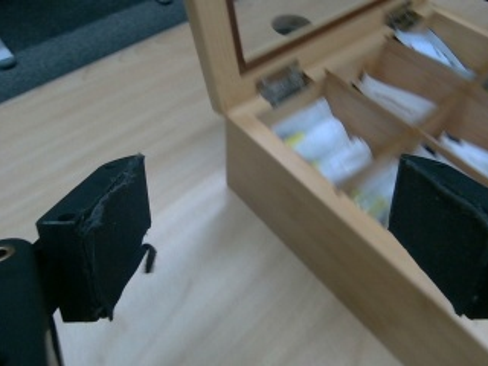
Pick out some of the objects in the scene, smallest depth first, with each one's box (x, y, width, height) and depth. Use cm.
white packet: [352, 162, 46, 65], 19.2 cm
white packet: [314, 137, 58, 48], 21.5 cm
white packet: [285, 116, 66, 47], 22.6 cm
white packet: [271, 98, 61, 41], 22.8 cm
white packet: [355, 73, 81, 52], 24.1 cm
white packet: [395, 29, 81, 50], 27.2 cm

